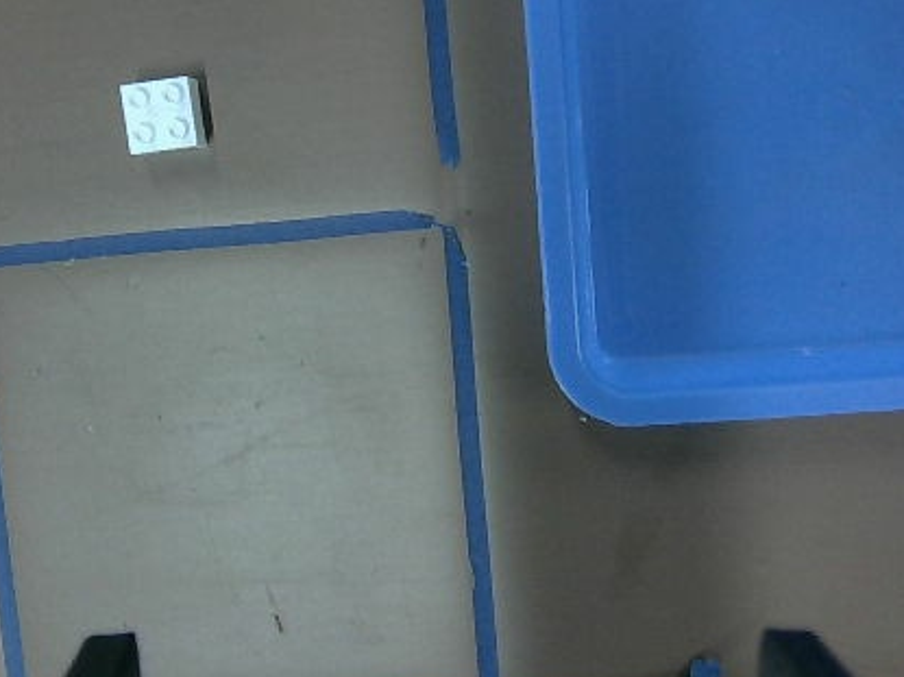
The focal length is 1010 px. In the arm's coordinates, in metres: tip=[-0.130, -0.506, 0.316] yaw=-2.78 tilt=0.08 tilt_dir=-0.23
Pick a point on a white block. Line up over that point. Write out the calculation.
White block: at (164, 122)
Spot straight below the gripper: (455, 355)
Offset right in the image: about -0.130 m
Offset up in the image: about 0.111 m
Image right, in the arm's axes = (cos(yaw), sin(yaw)) = (cos(-2.78), sin(-2.78)) = (-0.935, -0.354)
Image up, in the arm's axes = (-sin(yaw), cos(yaw)) = (0.354, -0.935)
Move = offset right * image right + offset up * image up = -0.130 * (-0.935, -0.354) + 0.111 * (0.354, -0.935) = (0.161, -0.058) m
Target = tip + move = (-0.130, -0.506) + (0.161, -0.058) = (0.031, -0.564) m
Distance to move = sqrt(0.161^2 + (-0.058)^2) = 0.171 m
Lined up to begin with (within 0.02 m)? 0.171 >= 0.02, so no
